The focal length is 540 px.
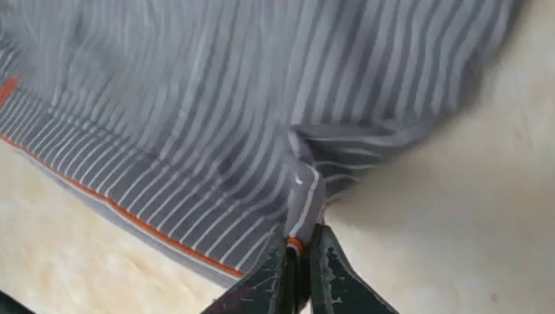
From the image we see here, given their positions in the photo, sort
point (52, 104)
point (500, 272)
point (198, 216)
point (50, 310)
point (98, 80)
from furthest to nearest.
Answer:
point (50, 310)
point (52, 104)
point (98, 80)
point (198, 216)
point (500, 272)

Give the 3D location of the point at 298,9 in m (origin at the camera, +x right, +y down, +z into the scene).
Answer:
(0.007, -0.049, 0.180)

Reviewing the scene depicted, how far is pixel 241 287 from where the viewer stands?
0.323 ft

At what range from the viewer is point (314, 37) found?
0.578ft

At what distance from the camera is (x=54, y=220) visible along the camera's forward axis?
316 mm

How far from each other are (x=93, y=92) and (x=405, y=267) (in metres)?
0.174

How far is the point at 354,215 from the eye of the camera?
18.0 centimetres

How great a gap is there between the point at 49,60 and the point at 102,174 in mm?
85

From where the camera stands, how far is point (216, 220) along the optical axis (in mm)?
200

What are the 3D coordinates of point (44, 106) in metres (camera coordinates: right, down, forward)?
(-0.121, -0.026, 0.290)

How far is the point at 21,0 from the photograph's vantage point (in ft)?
1.008

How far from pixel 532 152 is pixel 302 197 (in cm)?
6.7

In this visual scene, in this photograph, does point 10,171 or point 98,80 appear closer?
point 98,80

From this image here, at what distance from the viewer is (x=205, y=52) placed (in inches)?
8.44

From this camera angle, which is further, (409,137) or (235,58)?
(235,58)

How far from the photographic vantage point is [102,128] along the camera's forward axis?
10.26 inches

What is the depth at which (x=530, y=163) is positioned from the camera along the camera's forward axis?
0.463 feet

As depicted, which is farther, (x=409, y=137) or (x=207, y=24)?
(x=207, y=24)

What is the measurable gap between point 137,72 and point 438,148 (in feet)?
0.471

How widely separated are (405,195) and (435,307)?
0.119ft

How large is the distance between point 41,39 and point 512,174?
251mm

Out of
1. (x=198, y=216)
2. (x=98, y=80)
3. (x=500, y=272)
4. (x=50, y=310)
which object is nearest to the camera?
(x=500, y=272)

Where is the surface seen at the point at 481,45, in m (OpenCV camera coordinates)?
(0.056, -0.031, 0.145)
